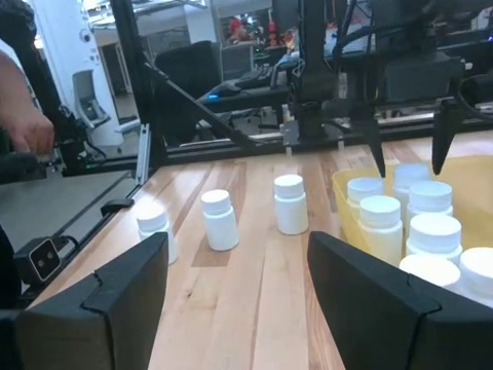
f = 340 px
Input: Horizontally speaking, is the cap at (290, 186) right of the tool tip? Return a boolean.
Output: True
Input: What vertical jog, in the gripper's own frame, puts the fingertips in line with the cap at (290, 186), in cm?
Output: down: 8.7
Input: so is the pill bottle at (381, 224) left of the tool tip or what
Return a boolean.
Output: False
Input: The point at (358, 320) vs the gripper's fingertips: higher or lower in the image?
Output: Lower
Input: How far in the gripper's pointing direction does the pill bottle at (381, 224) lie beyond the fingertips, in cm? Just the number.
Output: 18.4
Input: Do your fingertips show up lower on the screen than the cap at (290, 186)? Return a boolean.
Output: True
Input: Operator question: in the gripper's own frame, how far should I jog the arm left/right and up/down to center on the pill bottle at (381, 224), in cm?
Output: right: 15.1 and down: 8.7
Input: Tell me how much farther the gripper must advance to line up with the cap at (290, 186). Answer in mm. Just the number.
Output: 285
